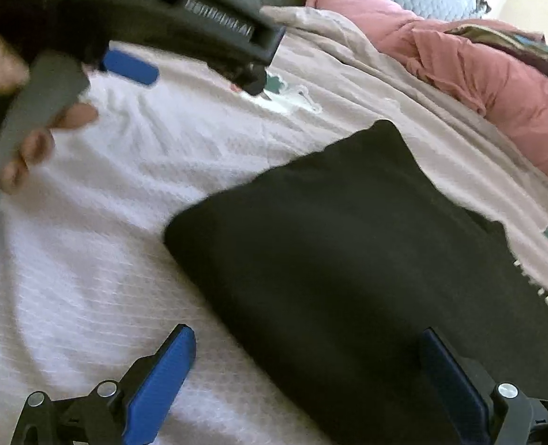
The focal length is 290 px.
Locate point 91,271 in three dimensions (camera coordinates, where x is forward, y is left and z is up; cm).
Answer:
(11.5, 8.7, -2.0)

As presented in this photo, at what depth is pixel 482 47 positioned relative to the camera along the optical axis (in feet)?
1.130

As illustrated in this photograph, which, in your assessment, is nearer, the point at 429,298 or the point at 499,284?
the point at 429,298

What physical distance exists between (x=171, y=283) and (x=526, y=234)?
14.03 inches

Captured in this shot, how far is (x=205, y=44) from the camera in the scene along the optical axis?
3.69 inches

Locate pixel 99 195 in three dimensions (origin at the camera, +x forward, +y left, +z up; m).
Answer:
(0.140, 0.097, 0.017)

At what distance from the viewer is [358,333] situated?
0.349 ft

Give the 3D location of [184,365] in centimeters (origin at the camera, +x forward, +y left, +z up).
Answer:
(9.4, 3.4, -5.2)

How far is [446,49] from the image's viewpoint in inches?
14.62

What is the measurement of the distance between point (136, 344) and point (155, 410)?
1.42 inches

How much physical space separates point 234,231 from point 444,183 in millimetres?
233

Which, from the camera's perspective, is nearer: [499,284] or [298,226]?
[298,226]

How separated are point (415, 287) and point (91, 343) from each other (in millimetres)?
149

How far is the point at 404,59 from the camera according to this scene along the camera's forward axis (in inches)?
17.17

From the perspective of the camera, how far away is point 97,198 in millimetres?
138

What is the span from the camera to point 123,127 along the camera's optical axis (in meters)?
0.197

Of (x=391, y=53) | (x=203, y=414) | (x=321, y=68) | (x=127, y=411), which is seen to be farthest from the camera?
(x=391, y=53)

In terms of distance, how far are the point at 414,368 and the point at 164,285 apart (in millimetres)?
114

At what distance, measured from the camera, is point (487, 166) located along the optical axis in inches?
12.63

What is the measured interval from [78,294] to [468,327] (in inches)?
7.73

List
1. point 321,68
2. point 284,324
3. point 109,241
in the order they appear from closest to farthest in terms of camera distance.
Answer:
point 284,324
point 109,241
point 321,68

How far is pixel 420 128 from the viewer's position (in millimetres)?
348

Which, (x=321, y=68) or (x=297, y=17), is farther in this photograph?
(x=297, y=17)
